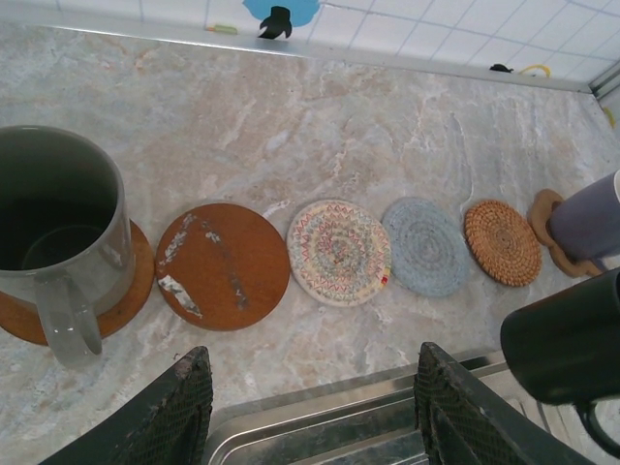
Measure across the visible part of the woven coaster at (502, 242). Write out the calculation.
Actual size ≈ 10.8 cm
Edges: (480, 200), (525, 285)
Size in pixels = √((525 − 480)² + (285 − 200)²) = 96 px
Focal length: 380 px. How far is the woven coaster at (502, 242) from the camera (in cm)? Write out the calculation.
Distance = focal length × actual size / size in pixels = 380 × 10.8 / 96 = 42.8 cm
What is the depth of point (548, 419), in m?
0.36
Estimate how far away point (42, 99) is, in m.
0.33
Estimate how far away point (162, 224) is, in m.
0.32
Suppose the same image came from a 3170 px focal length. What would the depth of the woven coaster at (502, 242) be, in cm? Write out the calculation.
Distance = focal length × actual size / size in pixels = 3170 × 10.8 / 96 = 356.6 cm
